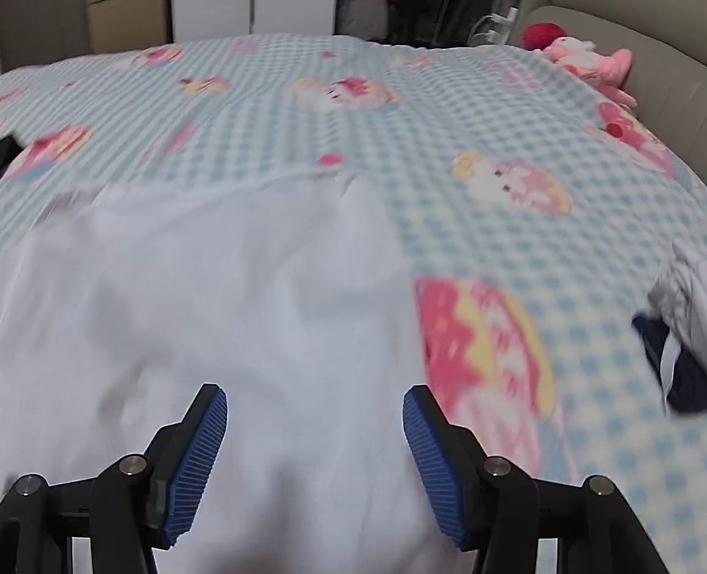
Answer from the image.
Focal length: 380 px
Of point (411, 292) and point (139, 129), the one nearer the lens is point (411, 292).
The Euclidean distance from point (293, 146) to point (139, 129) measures 10.4in.
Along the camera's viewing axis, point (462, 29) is 63.0in out.
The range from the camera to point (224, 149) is 16.9in.
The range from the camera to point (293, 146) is 17.7in.
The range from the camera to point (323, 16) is 58.4in.
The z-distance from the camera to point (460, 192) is 16.4in.
